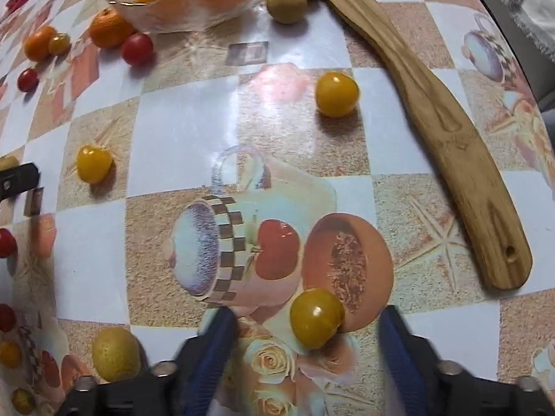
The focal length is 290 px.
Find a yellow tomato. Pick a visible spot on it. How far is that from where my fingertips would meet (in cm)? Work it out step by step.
Where the fingertips would meet: pixel (308, 318), depth ≈ 12.9 cm
Yellow tomato: pixel (317, 317), depth ≈ 10.6 cm
Ahead = object depth − fingertip depth = 10.6 − 12.9 = -2.3 cm
Right of the fingertips ≈ 0.3 cm
Down from the fingertips ≈ -0.7 cm
Total distance = √(ahead² + right² + down²) = √((-2.3)² + 0.3² + (-0.7)²) = 2.4 cm
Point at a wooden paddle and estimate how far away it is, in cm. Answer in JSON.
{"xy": [430, 106], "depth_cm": 12.3}
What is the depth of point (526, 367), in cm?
11.3
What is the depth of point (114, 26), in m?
0.12
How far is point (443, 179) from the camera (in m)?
0.13
